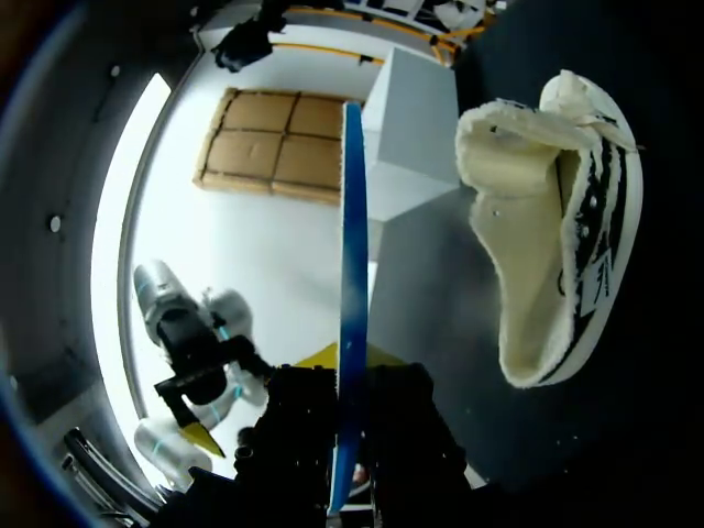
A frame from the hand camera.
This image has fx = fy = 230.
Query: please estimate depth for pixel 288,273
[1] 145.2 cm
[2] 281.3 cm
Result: [1] 145.2 cm
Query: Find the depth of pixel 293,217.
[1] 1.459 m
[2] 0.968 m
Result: [1] 1.459 m
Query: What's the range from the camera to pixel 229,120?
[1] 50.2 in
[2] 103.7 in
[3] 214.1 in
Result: [1] 50.2 in
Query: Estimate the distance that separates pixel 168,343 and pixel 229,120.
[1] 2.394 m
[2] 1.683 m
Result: [2] 1.683 m
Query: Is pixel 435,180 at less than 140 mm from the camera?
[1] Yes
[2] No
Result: [2] No
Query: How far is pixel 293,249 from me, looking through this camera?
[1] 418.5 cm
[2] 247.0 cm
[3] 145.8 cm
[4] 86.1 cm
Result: [3] 145.8 cm
